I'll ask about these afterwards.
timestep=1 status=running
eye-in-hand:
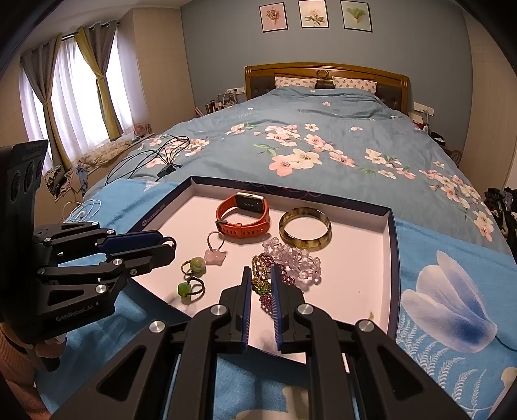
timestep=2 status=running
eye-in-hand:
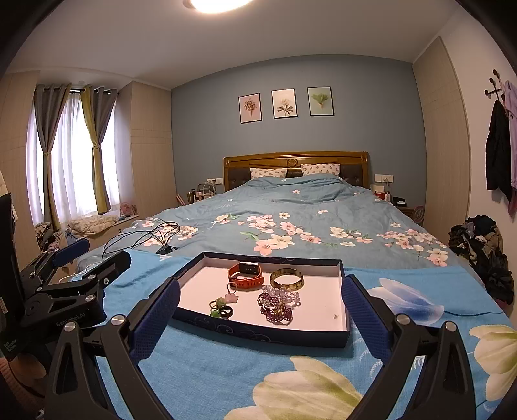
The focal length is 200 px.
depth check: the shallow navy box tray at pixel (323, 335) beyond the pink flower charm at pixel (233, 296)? nope
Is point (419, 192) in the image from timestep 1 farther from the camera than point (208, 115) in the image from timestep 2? nope
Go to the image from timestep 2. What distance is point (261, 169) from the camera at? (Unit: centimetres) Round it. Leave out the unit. 228
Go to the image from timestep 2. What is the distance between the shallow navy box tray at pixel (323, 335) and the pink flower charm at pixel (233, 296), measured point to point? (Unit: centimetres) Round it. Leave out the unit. 17
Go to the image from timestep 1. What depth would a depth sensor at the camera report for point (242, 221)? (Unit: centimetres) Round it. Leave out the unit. 25
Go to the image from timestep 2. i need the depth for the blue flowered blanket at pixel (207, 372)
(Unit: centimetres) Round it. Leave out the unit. 18
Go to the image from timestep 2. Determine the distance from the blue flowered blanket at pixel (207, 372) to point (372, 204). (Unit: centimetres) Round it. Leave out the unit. 139
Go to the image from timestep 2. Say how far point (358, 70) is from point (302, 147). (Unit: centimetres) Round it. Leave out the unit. 132
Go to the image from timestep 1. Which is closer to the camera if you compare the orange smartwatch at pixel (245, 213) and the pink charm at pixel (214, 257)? pink charm
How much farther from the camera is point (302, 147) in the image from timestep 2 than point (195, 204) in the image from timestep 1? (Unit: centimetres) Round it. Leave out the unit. 193
